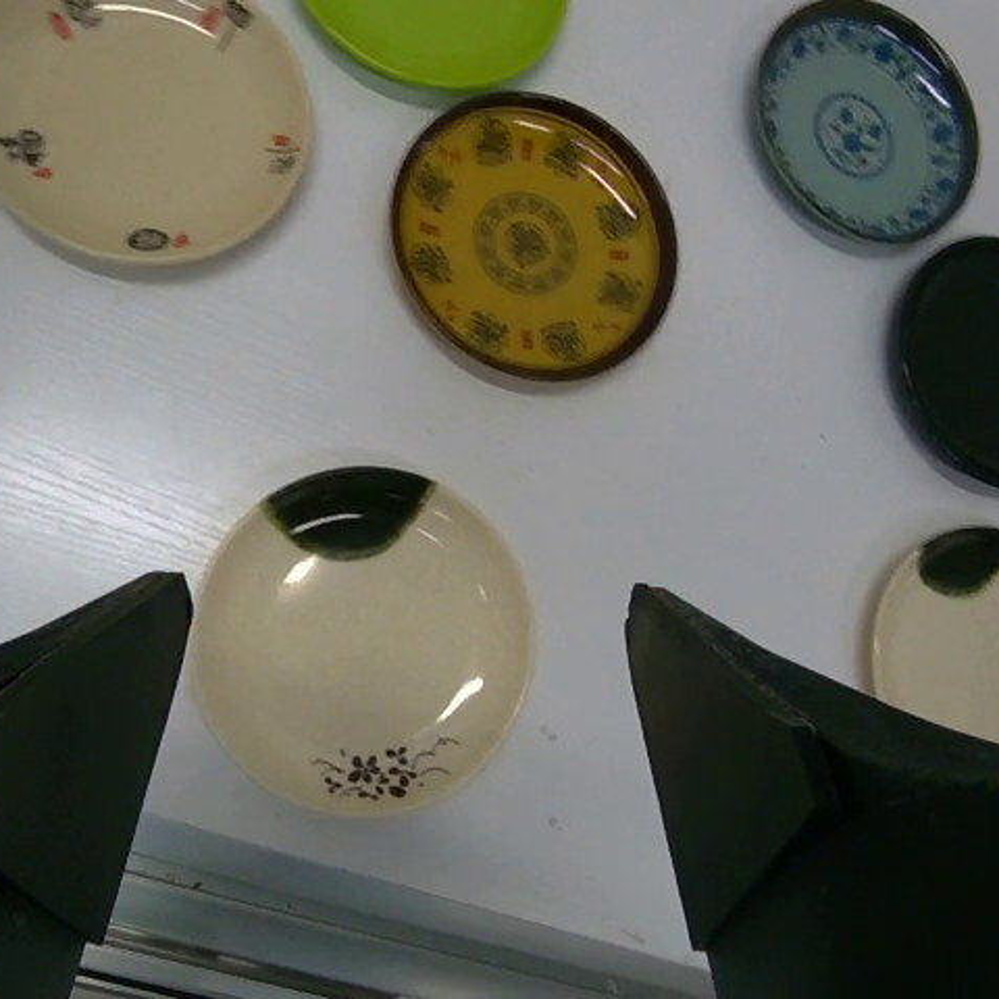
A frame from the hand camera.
Moving the cream plate located at [987, 650] horizontally to reach the lime green plate located at [431, 42]: right or left?
1) right
2) left
-> 2
Tell me whether the cream plate located at [987, 650] needs to go down or up in the image to reach the lime green plate located at [431, 42].
1) up
2) down
-> 1
